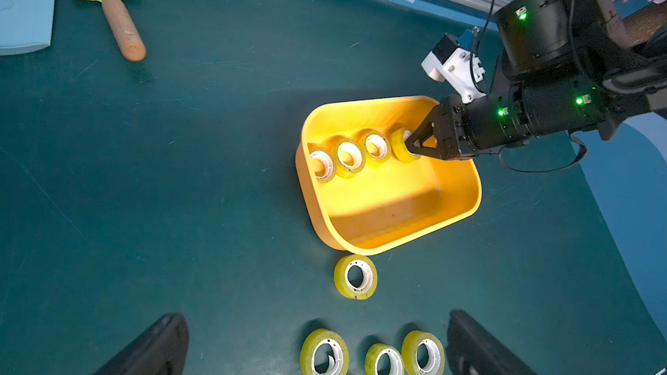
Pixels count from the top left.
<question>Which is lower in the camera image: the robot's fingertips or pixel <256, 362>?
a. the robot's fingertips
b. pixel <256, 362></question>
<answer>b</answer>
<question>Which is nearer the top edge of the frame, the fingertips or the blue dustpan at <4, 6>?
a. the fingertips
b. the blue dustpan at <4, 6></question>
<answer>b</answer>
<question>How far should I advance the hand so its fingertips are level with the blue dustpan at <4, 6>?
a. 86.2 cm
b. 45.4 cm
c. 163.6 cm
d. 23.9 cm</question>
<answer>d</answer>
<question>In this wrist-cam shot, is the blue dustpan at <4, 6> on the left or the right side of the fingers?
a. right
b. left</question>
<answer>b</answer>
